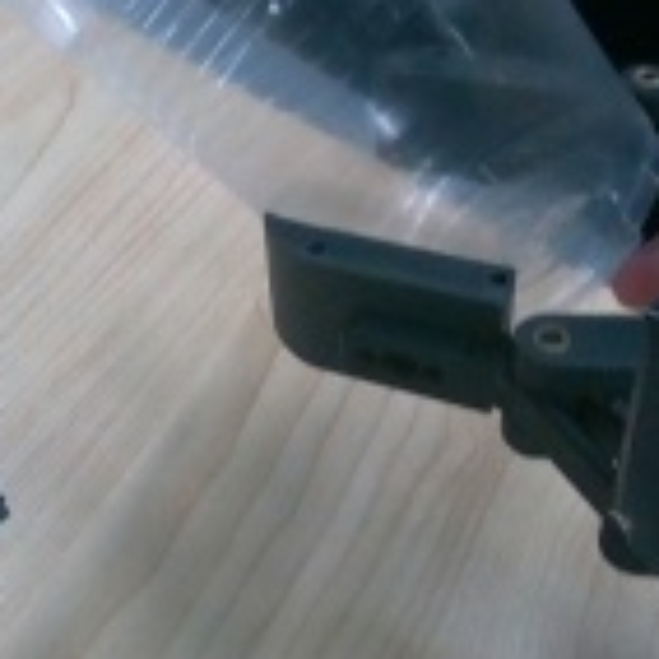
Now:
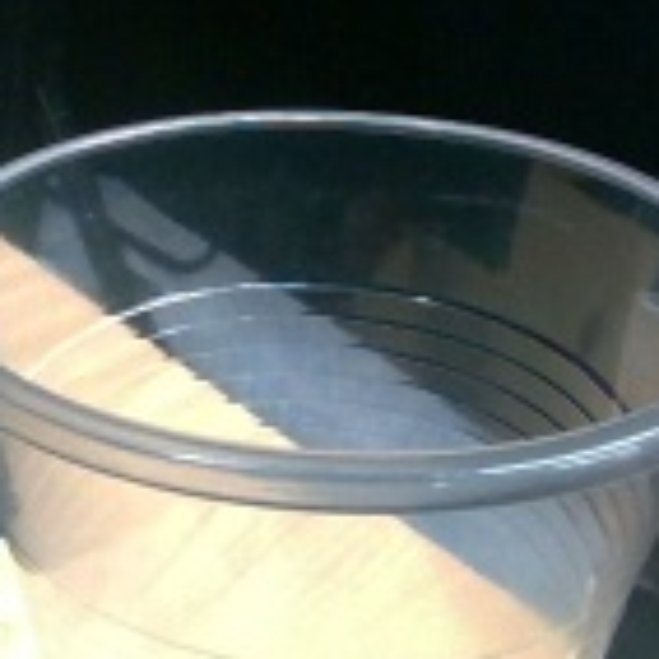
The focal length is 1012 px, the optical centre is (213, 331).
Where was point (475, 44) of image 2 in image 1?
out of view
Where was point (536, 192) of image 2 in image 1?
out of view
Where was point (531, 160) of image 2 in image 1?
out of view
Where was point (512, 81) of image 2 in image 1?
out of view
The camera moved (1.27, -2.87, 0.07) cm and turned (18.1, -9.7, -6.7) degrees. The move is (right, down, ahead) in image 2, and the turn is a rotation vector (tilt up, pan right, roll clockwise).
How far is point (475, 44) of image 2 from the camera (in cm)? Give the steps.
In image 1: out of view, so can't triangulate
Depth by eye ~ 108.4 cm
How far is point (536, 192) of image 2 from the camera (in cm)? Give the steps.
In image 1: out of view, so can't triangulate
Depth by eye ~ 10.6 cm
